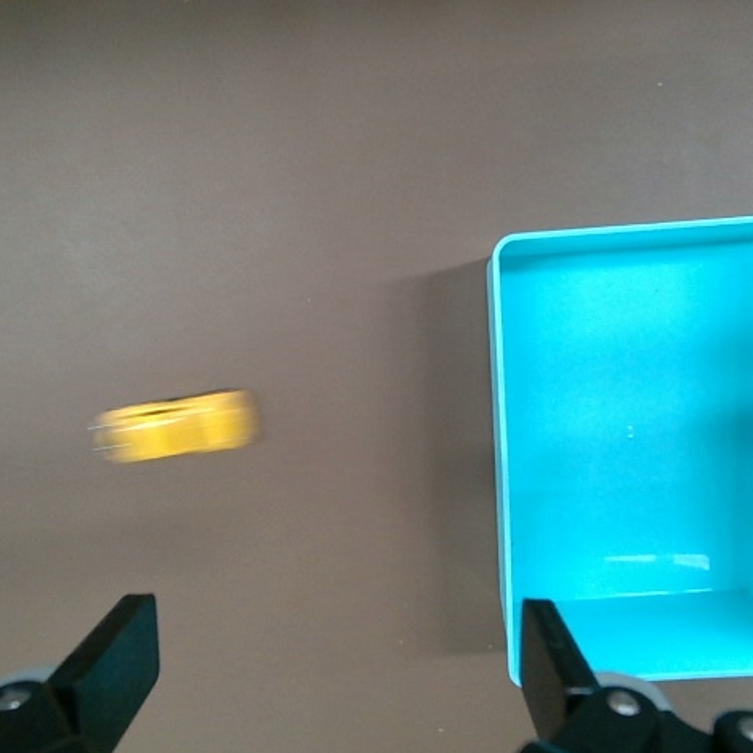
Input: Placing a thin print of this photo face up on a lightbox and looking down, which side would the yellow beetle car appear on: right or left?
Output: left
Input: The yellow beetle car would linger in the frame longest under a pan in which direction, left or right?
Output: left
